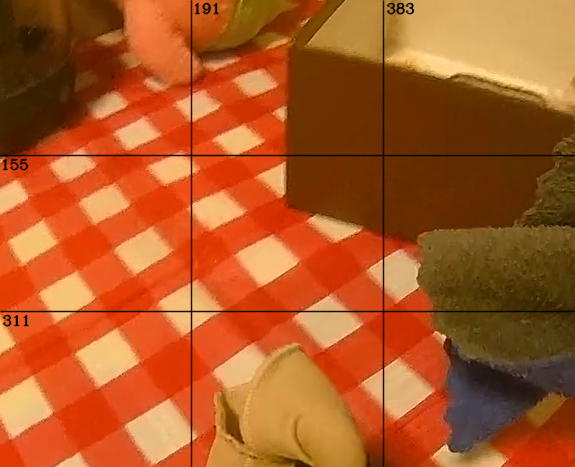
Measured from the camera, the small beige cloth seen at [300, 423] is 13.9 centimetres away.
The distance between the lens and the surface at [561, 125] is 28.7 centimetres.
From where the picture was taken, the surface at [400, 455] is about 28.5 centimetres away.
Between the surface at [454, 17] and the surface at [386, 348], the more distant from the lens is the surface at [454, 17].
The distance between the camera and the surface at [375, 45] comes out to 50.8 centimetres.
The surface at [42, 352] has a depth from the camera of 32.7 centimetres.
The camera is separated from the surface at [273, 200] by 40.9 centimetres.
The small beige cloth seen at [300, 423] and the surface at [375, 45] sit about 42.6 centimetres from each other.
